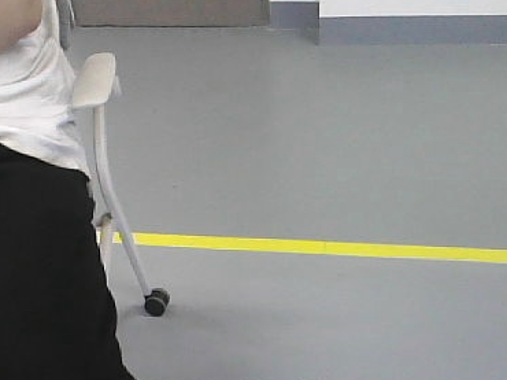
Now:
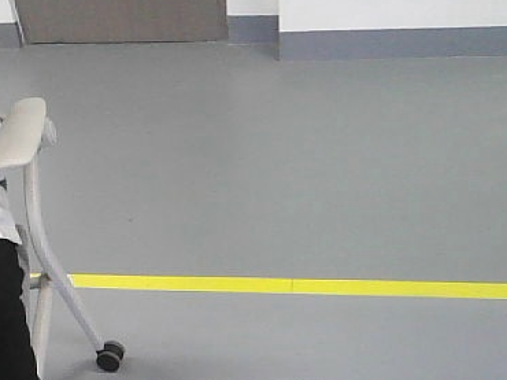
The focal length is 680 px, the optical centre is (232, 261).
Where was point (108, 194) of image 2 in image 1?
[154, 163]
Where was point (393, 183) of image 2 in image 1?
[425, 159]
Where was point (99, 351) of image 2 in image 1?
[147, 296]
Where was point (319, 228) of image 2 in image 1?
[352, 198]
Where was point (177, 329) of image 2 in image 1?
[217, 282]
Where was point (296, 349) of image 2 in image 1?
[327, 301]
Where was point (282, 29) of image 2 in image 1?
[323, 15]
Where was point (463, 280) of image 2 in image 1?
[488, 247]
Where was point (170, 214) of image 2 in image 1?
[211, 182]
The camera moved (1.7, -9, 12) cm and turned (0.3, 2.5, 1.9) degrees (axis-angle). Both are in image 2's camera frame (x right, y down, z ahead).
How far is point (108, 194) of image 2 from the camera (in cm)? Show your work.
In image 1: (154, 163)
Lens distortion: small
Without the rotation = (154, 163) rotated by (-0.3, -2.5, -1.9) degrees = (121, 169)
Shift in y = 169 − 194 = -25 px
Pixels from centre = 169 − 261 = -92 px
Depth = (focal length × move down − pixels from centre × move ahead) / shift = (680 × (-9) − (-92) × 12) / (-25) = (-6120 − (-1104)) / (-25) = -5016 / (-25) = 200.6 cm
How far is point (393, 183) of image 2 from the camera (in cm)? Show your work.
In image 1: (425, 159)
Lens distortion: small
Without the rotation = (425, 159) rotated by (-0.3, -2.5, -1.9) degrees = (390, 158)
Shift in y = 158 − 183 = -25 px
Pixels from centre = 158 − 261 = -103 px
Depth = (focal length × move down − pixels from centre × move ahead) / shift = (680 × (-9) − (-103) × 12) / (-25) = (-6120 − (-1236)) / (-25) = -4884 / (-25) = 195.4 cm
